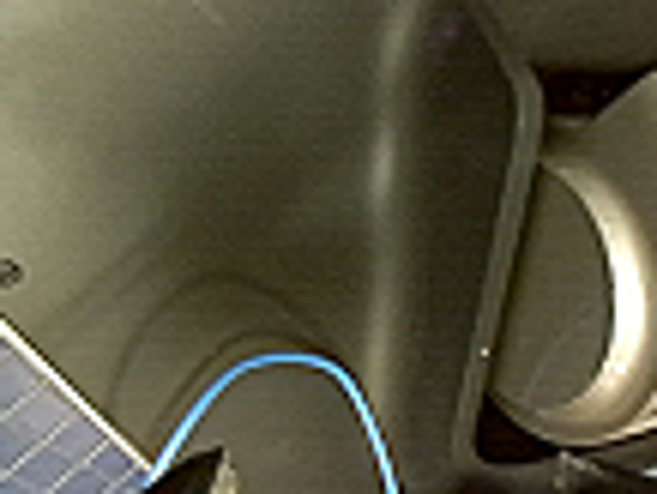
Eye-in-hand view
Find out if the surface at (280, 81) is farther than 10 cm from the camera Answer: Yes
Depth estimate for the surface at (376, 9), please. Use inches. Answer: 8.3
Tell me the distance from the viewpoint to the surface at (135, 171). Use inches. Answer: 7.7
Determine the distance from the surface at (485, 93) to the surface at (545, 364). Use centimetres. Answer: 10.6
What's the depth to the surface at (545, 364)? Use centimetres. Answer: 21.4
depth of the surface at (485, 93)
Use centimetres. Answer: 20.4
